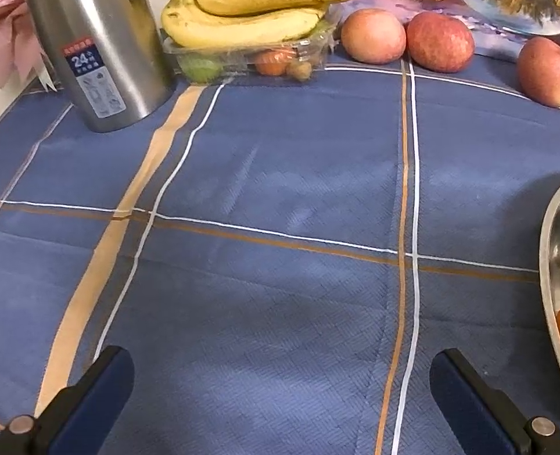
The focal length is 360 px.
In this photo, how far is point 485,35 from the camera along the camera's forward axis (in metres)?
0.343

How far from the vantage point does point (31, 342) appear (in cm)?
22.2

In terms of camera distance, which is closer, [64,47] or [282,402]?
[282,402]

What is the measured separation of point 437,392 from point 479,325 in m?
0.122

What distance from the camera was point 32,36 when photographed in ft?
1.124

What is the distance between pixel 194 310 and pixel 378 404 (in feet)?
0.424

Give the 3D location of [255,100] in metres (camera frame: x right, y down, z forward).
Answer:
(-0.024, -0.128, 0.341)

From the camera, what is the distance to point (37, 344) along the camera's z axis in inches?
8.69

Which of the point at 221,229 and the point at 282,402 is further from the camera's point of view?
the point at 221,229

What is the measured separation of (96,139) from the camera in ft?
1.152

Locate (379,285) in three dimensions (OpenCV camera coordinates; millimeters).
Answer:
(63, 36, 218)

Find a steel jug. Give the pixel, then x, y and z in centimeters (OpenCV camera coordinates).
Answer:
(93, 27), at (-17.4, -19.0, 26.3)

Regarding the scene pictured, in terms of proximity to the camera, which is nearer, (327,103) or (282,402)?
(282,402)

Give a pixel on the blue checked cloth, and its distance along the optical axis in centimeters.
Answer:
(273,196), 26.8 centimeters

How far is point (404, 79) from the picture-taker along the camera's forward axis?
33.5 cm

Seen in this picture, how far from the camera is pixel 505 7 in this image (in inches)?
12.05

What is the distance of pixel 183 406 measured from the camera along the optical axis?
0.188m

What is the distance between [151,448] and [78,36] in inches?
13.63

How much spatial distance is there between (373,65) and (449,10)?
5.19 inches
